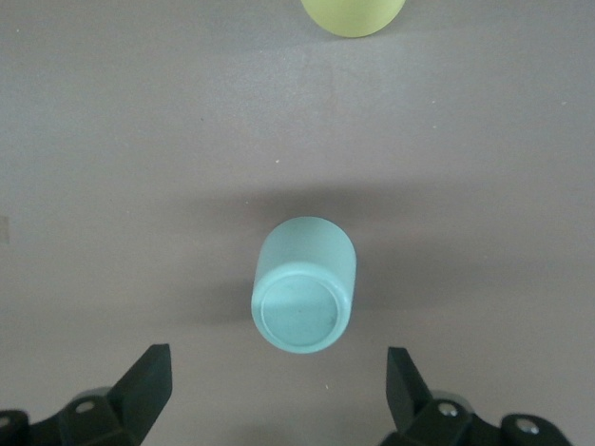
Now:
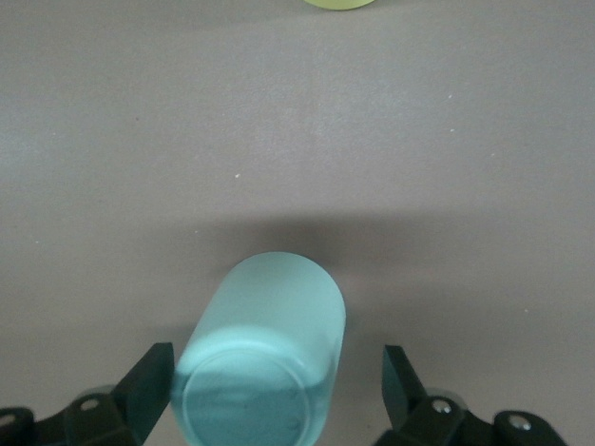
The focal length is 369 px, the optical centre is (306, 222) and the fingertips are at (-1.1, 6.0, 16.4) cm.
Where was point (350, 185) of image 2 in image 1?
[361, 167]
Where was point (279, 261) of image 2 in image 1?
[311, 223]
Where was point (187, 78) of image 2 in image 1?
[239, 88]
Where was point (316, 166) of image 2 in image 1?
[336, 154]
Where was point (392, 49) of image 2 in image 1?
[392, 67]
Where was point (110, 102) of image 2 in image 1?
[181, 107]
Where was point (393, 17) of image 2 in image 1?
[393, 43]
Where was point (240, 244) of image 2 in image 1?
[280, 211]
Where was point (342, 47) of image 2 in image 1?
[355, 65]
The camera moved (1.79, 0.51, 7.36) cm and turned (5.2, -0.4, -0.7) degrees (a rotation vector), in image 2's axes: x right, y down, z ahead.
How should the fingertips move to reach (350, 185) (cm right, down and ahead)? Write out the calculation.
In image 1: (361, 167)
Lens distortion: small
Without the rotation = (361, 167) rotated by (-5.2, 0.4, 0.7) degrees = (364, 202)
Shift in y = 202 - 185 = 17 px
Pixels from centre = 202 - 222 = -20 px
Depth = (focal length * move down - pixels from centre * move ahead) / shift = (369 * 0.51 - (-20) * 7.36) / 17 = (188.19 - (-147.2)) / 17 = 335.39 / 17 = 19.7 cm
Right of the camera = (x - centre x) * depth / focal length = (350 - 306) * 19.7 / 369 = 2.3 cm
Down from the camera = (y - centre y) * depth / focal length = (185 - 222) * 19.7 / 369 = -2.0 cm
From the fingertips = (right, down, depth) - fingertips = (2.3, -2.0, 19.7) - (-1.1, 6.0, 16.4) = (3.4, -8.0, 3.3) cm
Between the fingers? no
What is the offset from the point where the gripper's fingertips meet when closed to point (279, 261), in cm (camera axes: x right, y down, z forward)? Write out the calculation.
In image 1: (311, 223)
Lens distortion: small
Without the rotation = (311, 223) rotated by (-5.2, 0.4, 0.7) degrees = (313, 257)
Shift in x = 313 - 279 = 34 px
Pixels from centre = 313 - 306 = 7 px
Depth = (focal length * move right - pixels from centre * move ahead) / shift = (369 * 1.79 - 7 * 7.36) / 34 = (660.51 - 51.52) / 34 = 608.99 / 34 = 17.9 cm
Right of the camera = (x - centre x) * depth / focal length = (279 - 306) * 17.9 / 369 = -1.3 cm
Down from the camera = (y - centre y) * depth / focal length = (261 - 222) * 17.9 / 369 = 1.9 cm
From the fingertips = (right, down, depth) - fingertips = (-1.3, 1.9, 17.9) - (-1.1, 6.0, 16.4) = (-0.2, -4.1, 1.5) cm
Between the fingers? no
